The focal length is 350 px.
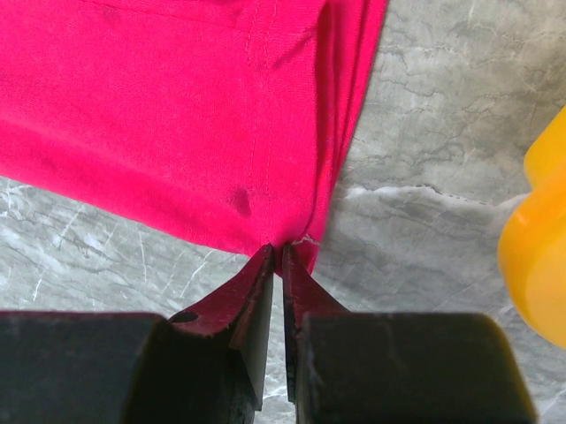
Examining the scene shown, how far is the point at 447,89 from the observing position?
0.352 feet

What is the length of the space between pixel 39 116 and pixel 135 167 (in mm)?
50

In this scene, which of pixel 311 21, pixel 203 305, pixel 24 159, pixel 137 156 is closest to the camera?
pixel 203 305

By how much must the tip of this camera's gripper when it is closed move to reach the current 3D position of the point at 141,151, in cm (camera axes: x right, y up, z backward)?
(-5.8, 4.4, 0.0)

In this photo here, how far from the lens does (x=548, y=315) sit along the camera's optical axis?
0.065m

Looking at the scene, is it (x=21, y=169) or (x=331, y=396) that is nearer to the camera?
(x=331, y=396)

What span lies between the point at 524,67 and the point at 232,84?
0.303 ft

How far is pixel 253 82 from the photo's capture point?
4.82 inches

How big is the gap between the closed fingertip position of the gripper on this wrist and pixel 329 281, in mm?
28

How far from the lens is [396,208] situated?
0.429 ft

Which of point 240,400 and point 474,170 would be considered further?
point 474,170

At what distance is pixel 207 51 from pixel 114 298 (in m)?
0.165

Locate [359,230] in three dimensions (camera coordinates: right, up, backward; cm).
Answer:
(2.8, -0.8, -14.0)

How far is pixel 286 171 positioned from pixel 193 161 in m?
0.041

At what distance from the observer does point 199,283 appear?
18.4cm

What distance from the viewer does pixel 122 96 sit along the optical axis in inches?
5.54

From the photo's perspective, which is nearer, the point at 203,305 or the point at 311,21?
the point at 203,305

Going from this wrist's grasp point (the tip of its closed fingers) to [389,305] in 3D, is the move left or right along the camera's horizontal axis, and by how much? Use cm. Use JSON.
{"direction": "right", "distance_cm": 4.9}

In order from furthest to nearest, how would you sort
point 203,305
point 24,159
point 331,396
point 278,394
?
point 278,394 → point 24,159 → point 203,305 → point 331,396

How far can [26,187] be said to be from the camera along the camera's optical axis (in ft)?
0.631

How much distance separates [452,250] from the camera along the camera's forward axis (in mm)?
132

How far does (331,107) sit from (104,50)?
9.2 cm

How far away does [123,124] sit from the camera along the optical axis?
14.6cm

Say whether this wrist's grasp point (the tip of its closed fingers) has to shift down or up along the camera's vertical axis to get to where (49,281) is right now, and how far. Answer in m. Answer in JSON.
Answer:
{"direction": "down", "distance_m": 0.029}

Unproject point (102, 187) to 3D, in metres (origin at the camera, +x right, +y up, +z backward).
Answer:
(-0.091, 0.011, -0.168)

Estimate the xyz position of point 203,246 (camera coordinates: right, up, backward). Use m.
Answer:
(-0.042, -0.018, -0.171)

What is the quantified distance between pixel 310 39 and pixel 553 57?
6.9 centimetres
